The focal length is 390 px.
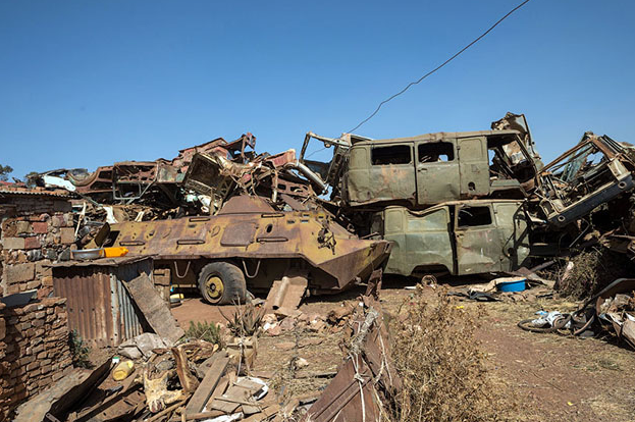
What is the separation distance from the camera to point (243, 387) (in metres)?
4.15

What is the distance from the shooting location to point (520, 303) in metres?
7.77

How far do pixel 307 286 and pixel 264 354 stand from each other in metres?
2.74

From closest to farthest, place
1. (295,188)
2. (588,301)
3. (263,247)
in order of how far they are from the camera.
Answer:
(588,301) → (263,247) → (295,188)

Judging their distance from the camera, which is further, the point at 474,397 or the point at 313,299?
the point at 313,299

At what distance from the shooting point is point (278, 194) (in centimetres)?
1399

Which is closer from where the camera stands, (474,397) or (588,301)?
(474,397)

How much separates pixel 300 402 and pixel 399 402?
1017 mm

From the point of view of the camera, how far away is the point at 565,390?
13.2 feet

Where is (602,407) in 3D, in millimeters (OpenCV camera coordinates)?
(2722, 1872, 3635)

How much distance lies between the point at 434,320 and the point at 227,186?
34.9ft

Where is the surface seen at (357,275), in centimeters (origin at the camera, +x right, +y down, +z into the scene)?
(86, 139, 829)

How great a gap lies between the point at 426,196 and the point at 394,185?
0.86 meters

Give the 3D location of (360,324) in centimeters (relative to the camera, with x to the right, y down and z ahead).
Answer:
(41, 110, 372)

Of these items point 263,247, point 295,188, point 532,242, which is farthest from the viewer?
point 295,188

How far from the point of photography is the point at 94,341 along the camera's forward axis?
618 cm

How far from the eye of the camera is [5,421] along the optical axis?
12.9ft

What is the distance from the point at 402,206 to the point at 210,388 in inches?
288

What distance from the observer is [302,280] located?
8.16 metres

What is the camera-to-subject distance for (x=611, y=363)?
4605mm

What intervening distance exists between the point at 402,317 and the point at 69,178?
15.6m

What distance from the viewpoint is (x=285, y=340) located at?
244 inches

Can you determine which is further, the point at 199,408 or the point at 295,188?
the point at 295,188
